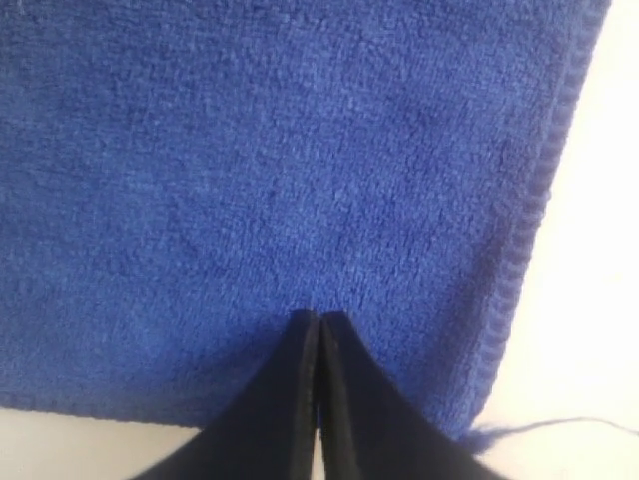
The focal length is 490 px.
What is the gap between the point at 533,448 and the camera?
0.517 feet

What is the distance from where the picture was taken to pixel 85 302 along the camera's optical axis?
12.2cm

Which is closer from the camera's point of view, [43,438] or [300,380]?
[300,380]

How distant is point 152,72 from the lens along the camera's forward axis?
110mm

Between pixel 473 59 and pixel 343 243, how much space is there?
0.05 m

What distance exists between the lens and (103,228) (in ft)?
0.39

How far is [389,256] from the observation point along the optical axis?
12.5cm

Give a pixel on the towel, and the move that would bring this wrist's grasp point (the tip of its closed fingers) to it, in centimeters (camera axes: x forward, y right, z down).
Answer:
(250, 150), offset (-0.4, -1.6, -4.9)

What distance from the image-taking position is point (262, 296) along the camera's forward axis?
0.407 ft

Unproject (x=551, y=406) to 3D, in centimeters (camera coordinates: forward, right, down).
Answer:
(15.4, 7.2, 5.7)

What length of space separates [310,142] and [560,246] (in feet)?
0.25

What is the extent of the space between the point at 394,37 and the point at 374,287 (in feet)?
0.20

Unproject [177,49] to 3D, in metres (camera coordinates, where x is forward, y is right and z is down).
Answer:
(0.109, -0.031, -0.038)

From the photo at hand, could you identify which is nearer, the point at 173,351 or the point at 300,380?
the point at 300,380

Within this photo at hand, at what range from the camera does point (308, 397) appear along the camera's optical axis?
8.2 centimetres

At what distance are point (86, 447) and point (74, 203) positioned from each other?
0.223 feet

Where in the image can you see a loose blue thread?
[489,436]

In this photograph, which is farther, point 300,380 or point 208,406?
point 208,406

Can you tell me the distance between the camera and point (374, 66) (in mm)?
114
